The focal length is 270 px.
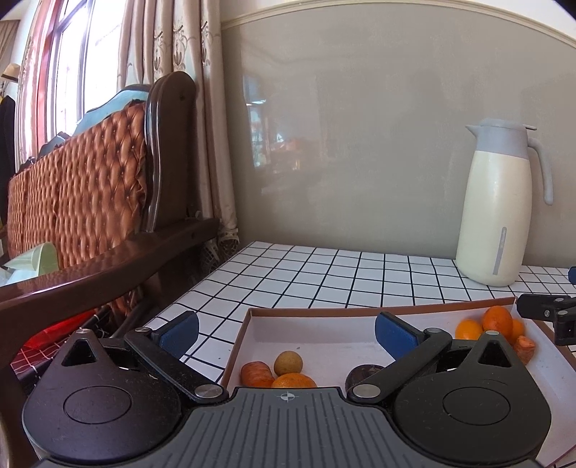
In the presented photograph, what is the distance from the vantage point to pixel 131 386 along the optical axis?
55mm

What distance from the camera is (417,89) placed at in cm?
42.0

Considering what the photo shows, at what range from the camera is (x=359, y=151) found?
1.674 feet

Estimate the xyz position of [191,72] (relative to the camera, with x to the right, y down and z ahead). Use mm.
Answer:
(-224, -409, 499)

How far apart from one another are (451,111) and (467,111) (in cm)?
3.5

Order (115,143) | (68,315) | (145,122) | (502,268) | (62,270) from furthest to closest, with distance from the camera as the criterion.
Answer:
1. (115,143)
2. (145,122)
3. (502,268)
4. (62,270)
5. (68,315)

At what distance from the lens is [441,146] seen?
17.49 inches

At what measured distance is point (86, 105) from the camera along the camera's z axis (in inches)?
35.45

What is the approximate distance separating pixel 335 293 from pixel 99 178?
0.573 meters

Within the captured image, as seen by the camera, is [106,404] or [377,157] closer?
[106,404]

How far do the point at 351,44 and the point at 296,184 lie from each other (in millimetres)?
338

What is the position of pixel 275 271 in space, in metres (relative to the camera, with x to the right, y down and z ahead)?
(-0.022, 0.040, 0.467)

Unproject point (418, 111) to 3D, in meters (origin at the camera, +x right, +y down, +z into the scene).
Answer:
(0.256, -0.269, 0.437)

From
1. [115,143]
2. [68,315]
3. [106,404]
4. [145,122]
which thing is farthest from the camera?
[115,143]

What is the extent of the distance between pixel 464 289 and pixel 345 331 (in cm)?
24.3

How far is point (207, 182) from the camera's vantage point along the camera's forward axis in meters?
0.588

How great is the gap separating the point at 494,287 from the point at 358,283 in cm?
24.7

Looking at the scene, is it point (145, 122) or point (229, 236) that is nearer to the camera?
point (145, 122)

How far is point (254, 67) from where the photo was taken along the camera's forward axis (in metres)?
0.514

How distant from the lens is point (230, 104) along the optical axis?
56.4cm

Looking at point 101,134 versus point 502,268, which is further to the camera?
point 101,134

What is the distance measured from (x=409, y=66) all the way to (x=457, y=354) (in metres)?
0.549

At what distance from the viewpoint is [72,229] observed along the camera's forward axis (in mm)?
564
